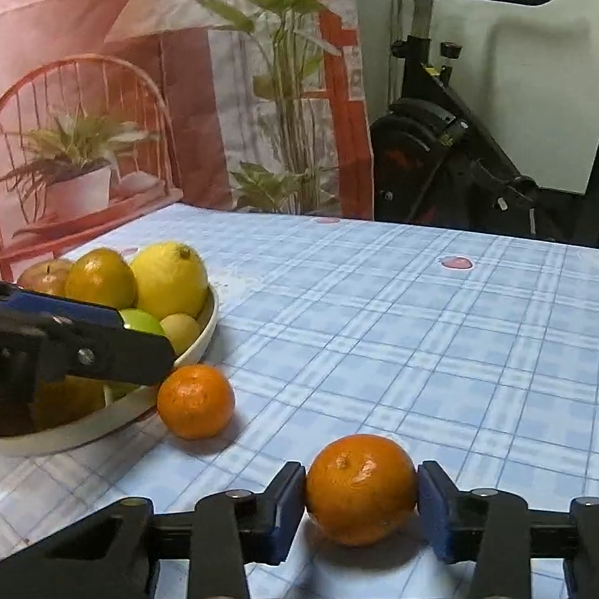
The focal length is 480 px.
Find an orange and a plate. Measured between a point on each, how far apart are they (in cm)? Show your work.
Orange: pixel (363, 481), depth ~ 13.0 cm
Plate: pixel (122, 412), depth ~ 20.3 cm
Difference in the image plane ~ 11.2 cm
Depth difference = 20.3 - 13.0 = 7.3 cm
Distance = sqrt(difference in the image plane**2 + depth difference**2) = sqrt(11.2**2 + 7.3**2) = 13.4 cm
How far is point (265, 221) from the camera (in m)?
0.503
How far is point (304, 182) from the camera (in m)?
1.089
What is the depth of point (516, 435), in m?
0.197
